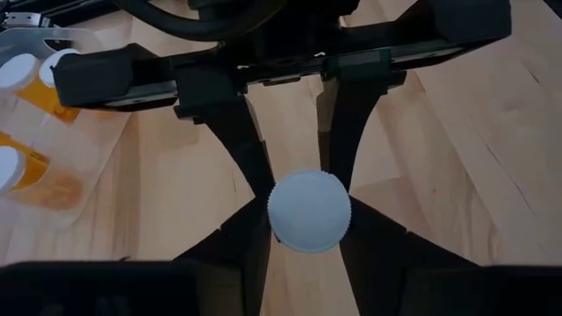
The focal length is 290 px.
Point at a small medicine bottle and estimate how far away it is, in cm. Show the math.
Position in the image: (47, 189)
Opposite edges: (28, 204), (43, 162)
Size in pixels = sqrt((43 - 28)^2 + (204 - 162)^2) = 45 px
True size: about 4.1 cm
Depth = focal length * true size / size in pixels = 290 * 4.1 / 45 = 26.4 cm
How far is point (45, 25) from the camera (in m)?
0.367
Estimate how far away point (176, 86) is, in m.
0.110
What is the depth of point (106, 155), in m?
0.305
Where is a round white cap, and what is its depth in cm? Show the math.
Position in the image: (309, 204)
Opposite edges: (268, 211), (350, 211)
Size in pixels = 350 - 268 = 82 px
True size: about 2.5 cm
Depth = focal length * true size / size in pixels = 290 * 2.5 / 82 = 8.8 cm
